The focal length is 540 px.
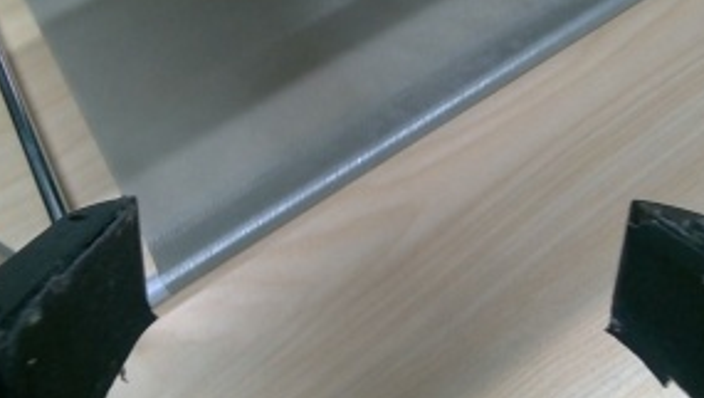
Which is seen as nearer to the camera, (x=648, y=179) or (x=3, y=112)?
(x=648, y=179)

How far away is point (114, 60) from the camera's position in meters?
0.30

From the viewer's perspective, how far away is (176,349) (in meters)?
0.22

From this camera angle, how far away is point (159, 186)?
9.98 inches

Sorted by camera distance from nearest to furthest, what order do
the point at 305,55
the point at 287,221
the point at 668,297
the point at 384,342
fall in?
the point at 668,297, the point at 384,342, the point at 287,221, the point at 305,55

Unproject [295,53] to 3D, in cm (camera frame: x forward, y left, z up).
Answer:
(28.6, 3.1, 7.8)

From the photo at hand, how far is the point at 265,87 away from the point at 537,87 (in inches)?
5.35

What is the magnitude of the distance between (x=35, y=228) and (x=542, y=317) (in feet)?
0.76

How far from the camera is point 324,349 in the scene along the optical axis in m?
0.22

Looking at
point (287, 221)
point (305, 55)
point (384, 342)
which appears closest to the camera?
point (384, 342)

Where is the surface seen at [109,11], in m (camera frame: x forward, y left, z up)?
(0.315, 0.146, 0.113)

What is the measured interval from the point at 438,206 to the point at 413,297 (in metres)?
0.04

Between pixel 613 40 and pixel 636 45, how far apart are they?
0.01 metres

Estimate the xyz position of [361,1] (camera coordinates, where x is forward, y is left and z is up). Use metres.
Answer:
(0.300, -0.005, 0.111)

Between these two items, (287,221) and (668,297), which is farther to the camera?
(287,221)

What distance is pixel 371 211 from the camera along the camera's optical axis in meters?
0.24

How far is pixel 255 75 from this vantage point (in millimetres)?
282

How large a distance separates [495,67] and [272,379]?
179 millimetres

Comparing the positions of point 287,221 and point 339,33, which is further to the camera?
point 339,33

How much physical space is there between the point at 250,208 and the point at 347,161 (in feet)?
0.16

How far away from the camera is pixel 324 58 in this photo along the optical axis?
283 millimetres

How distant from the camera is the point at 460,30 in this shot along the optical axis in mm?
283

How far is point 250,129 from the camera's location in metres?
0.27
